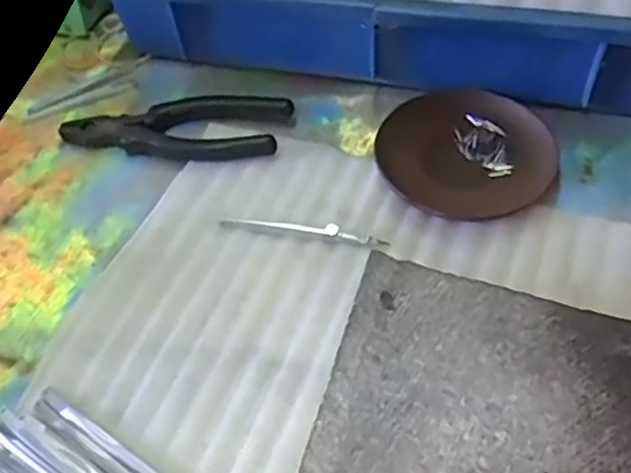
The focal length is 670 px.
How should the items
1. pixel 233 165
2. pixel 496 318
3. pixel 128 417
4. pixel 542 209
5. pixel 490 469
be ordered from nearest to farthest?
pixel 490 469 < pixel 496 318 < pixel 128 417 < pixel 542 209 < pixel 233 165

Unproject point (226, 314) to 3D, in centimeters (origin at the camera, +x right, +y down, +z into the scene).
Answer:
(-5.3, 4.6, 39.8)

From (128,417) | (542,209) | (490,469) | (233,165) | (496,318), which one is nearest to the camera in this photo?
(490,469)

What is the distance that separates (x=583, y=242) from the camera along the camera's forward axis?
16.08 inches

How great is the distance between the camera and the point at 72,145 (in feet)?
1.600

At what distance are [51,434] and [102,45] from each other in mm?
347

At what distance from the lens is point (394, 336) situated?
31.8cm

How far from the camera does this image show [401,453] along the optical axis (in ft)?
0.933

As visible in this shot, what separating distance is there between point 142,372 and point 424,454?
17.2 centimetres

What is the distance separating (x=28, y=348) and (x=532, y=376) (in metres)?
0.281

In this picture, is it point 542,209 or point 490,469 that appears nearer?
point 490,469

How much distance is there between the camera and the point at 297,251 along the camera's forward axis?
41.8 centimetres

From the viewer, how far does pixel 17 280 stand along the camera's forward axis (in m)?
0.425

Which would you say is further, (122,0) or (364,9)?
(122,0)

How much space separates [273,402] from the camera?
0.359 m

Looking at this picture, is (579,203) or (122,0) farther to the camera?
(122,0)

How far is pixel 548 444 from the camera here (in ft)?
0.929

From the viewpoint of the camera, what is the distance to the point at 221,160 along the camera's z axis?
47.0cm

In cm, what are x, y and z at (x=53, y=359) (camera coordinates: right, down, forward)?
(-15.1, 7.1, 38.6)

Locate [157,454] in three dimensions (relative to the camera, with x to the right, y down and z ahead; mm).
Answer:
(-81, 113, 346)

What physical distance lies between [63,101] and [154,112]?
90mm

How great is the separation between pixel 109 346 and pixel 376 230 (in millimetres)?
177

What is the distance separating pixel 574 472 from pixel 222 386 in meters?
0.183
